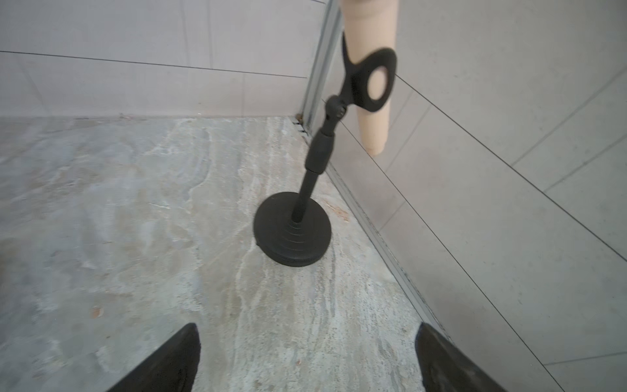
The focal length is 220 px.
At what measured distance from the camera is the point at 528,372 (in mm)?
241

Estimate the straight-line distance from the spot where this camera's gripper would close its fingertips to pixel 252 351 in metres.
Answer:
0.166

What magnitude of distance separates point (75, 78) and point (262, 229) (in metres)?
0.355

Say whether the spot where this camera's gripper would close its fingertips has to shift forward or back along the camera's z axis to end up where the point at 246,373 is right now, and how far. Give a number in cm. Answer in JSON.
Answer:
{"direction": "forward", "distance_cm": 11.9}

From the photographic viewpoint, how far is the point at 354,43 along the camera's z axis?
0.159 meters

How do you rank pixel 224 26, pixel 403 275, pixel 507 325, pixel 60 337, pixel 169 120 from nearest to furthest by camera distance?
pixel 60 337, pixel 507 325, pixel 403 275, pixel 224 26, pixel 169 120

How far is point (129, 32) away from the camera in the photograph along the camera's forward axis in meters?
0.324

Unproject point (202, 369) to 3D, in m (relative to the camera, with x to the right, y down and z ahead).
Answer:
(-0.095, 0.142, 0.207)

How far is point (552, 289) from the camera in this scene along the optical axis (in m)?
0.219

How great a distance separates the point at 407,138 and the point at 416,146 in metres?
0.019

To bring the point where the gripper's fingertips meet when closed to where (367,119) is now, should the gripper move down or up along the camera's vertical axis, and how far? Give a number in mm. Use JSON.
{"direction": "up", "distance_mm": 132}

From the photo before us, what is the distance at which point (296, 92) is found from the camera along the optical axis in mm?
510

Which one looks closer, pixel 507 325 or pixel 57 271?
pixel 57 271

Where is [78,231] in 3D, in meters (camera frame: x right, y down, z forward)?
(-0.262, 0.025, 0.255)

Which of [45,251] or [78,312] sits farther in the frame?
[45,251]

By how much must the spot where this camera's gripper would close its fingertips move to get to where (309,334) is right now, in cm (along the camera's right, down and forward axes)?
(0.6, 8.3, 15.4)

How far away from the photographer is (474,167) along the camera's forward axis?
0.270 metres

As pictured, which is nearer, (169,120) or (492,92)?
(492,92)

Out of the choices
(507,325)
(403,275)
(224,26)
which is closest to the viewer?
(507,325)

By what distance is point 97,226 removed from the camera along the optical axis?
10.43 inches

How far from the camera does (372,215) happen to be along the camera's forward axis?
42.2cm

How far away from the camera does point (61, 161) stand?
30.8 cm

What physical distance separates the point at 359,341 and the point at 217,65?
0.476 metres

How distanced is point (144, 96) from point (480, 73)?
0.503 m

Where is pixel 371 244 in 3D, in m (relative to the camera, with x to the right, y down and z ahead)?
(0.109, 0.055, 0.351)

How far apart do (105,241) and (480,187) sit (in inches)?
17.75

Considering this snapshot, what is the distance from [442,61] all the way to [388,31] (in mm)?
191
